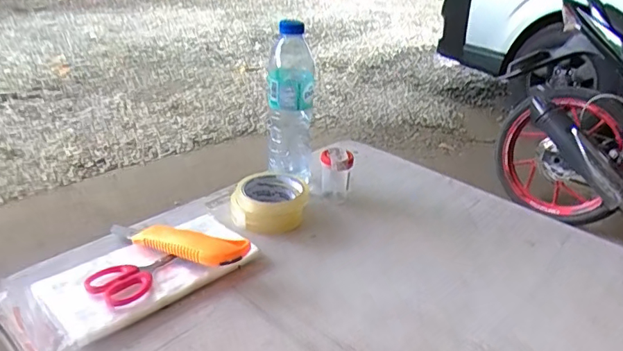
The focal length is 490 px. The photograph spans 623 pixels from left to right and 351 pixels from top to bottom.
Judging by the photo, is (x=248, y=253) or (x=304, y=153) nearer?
(x=248, y=253)

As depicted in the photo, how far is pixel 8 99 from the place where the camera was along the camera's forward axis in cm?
244.8

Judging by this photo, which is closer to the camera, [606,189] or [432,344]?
[432,344]

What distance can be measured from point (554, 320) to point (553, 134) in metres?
1.434

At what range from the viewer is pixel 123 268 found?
497mm

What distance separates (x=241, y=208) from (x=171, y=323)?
0.593 feet

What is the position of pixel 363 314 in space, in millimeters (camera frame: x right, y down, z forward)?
(52, 141, 499)

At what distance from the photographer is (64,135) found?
244.7cm

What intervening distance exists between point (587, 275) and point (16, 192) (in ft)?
6.757

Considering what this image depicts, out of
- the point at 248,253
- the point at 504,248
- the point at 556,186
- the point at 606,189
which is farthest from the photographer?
the point at 556,186

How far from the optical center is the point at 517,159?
80.48 inches

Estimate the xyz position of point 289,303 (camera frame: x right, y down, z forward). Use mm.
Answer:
(-22, 131, 503)

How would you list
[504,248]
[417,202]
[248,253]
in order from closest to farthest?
[248,253] → [504,248] → [417,202]

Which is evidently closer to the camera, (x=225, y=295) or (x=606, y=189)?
(x=225, y=295)

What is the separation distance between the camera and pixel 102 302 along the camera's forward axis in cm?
46.3

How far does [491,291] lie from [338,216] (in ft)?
0.684

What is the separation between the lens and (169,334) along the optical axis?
44.9cm

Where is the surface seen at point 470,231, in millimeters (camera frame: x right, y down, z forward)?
(207, 73, 644)

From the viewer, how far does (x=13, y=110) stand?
2492 millimetres

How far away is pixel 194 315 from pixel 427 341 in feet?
0.732

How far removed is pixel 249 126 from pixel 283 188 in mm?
2104

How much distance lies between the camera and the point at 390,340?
1.539 ft

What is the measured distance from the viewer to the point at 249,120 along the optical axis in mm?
2733
